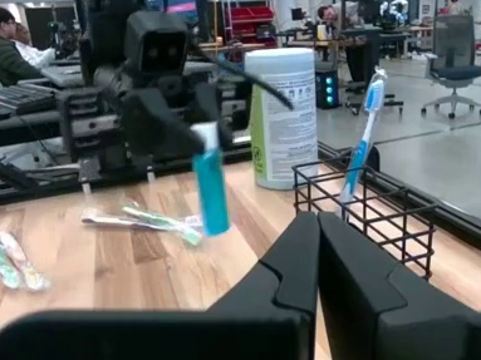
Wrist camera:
Question: Must the end effector translate rightward to align with the bottle at (209, 173)? Return a boolean.
Answer: False

Question: how far sideways is the white cap at (206, 129) from the tool tip
(in centimeters)
Answer: Left 6.9 centimeters.

Question: In the approach direction, what's the distance between the fingertips and the white cap at (206, 129)? (in centimeters)
Answer: 22.0 centimeters.

